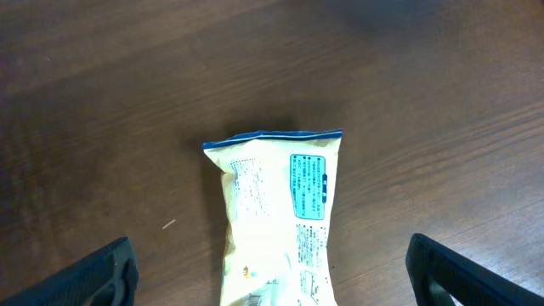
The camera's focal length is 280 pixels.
1. At what distance from the camera does point (121, 72) appear, in centimeters? Leave out the unit.
34
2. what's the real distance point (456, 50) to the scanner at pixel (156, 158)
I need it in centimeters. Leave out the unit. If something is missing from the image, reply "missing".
missing
